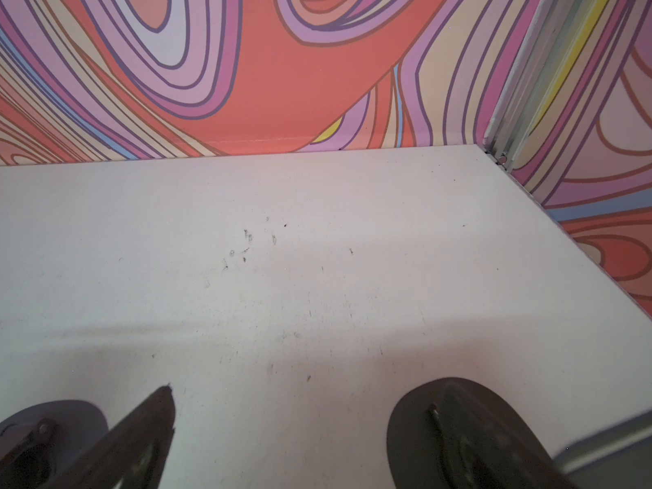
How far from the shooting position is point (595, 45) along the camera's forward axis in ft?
0.987

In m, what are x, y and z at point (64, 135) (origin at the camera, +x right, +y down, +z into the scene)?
(-0.387, -0.150, 0.381)

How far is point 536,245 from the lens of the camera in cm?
25.9

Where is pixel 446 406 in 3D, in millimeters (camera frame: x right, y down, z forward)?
(38, 48, 90)

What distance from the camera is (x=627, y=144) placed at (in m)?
0.274

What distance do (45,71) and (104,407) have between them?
1.359 feet

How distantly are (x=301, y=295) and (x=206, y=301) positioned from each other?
7.7cm

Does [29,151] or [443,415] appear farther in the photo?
[29,151]

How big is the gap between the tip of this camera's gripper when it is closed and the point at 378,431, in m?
0.088

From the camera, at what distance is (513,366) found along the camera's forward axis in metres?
0.187

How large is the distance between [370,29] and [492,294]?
30.8cm

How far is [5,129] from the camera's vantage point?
0.367 metres

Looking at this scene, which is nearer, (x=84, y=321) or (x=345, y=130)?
(x=84, y=321)

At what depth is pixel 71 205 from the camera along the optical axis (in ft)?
0.992

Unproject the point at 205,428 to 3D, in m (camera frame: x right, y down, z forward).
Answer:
(-0.071, 0.101, 0.157)

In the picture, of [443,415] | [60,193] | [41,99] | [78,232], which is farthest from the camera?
[41,99]

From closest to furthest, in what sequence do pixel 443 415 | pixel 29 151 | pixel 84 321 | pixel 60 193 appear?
pixel 443 415 < pixel 84 321 < pixel 60 193 < pixel 29 151

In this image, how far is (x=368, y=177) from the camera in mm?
341

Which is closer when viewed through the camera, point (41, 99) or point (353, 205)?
point (353, 205)

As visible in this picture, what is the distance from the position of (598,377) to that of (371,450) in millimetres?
151

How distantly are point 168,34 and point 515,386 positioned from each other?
1.529ft

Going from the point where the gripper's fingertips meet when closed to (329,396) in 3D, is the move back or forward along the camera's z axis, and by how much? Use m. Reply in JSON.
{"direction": "forward", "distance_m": 0.076}

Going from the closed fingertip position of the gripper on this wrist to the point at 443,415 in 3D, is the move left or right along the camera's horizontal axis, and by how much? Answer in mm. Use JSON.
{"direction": "right", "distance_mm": 44}

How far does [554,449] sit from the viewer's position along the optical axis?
0.156 meters

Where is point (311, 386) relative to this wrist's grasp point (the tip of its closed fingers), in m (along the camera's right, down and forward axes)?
(-0.005, 0.034, 0.080)

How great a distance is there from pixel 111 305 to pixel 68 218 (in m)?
0.152

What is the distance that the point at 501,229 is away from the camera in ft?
0.892
